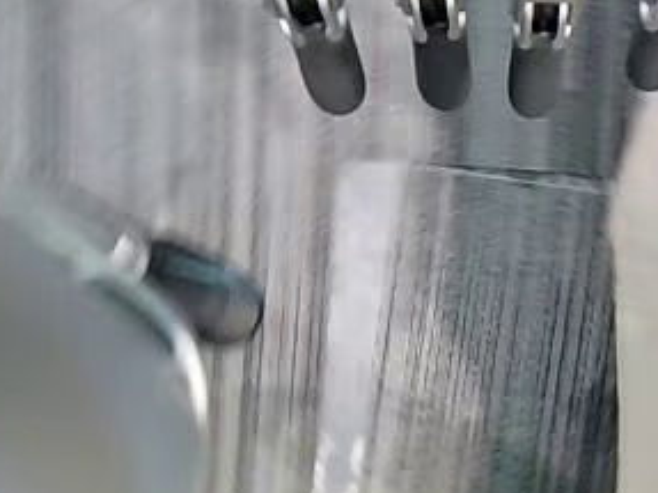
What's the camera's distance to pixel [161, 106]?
55.1 centimeters

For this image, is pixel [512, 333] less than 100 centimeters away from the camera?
yes

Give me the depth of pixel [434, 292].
55.9 centimeters

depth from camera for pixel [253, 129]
54.9 centimeters

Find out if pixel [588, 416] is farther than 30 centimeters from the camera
yes

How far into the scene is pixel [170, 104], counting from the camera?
55.0 centimeters

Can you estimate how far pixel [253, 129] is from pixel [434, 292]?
19.1 centimeters

